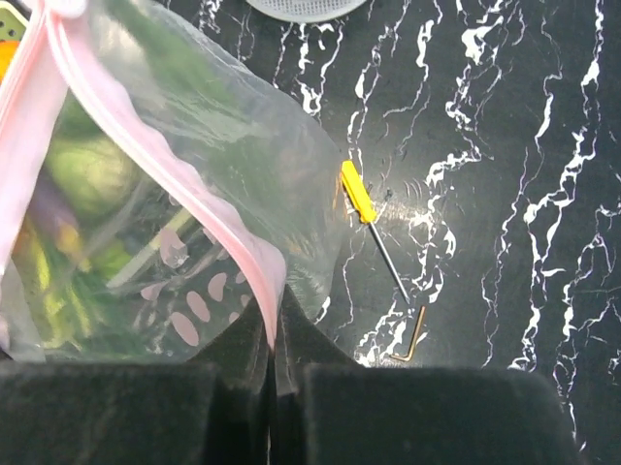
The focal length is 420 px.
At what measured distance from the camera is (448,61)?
0.47 m

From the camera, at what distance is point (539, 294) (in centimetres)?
45.4

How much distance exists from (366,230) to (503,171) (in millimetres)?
157

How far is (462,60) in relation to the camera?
1.536ft

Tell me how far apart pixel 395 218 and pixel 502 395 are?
16.99 inches

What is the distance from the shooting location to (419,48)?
0.47 meters

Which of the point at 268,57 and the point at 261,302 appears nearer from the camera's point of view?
the point at 261,302

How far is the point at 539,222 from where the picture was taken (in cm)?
45.8

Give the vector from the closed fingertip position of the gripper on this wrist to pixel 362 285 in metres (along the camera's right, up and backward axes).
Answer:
(0.074, -0.037, -0.307)

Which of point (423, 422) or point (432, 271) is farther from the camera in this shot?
point (432, 271)

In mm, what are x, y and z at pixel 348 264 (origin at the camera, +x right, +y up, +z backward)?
(40, -35, -456)

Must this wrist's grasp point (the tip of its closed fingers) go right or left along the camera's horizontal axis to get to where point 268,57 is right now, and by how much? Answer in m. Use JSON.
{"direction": "left", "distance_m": 0.029}

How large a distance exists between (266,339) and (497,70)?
47.1 centimetres

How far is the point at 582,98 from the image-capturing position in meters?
0.47

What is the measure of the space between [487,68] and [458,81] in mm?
34

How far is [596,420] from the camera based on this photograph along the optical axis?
1.468 feet

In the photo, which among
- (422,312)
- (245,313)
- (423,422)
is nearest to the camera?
(423,422)

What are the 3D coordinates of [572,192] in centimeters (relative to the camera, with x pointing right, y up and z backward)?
(27.4, 4.2, -46.0)

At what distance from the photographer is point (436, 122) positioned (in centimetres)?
46.5

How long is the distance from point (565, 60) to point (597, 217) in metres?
0.17

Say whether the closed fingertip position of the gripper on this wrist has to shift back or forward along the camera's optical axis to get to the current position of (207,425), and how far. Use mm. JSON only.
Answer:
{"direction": "back", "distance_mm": 117}

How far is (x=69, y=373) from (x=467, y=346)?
0.47m

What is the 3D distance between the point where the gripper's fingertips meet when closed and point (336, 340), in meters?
0.32

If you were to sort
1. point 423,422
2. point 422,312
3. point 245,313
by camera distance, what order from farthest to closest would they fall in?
point 422,312, point 245,313, point 423,422

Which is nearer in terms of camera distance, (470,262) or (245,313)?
(245,313)

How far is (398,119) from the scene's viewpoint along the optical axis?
465 millimetres

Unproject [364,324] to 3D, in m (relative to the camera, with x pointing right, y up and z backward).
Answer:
(0.056, -0.098, -0.453)
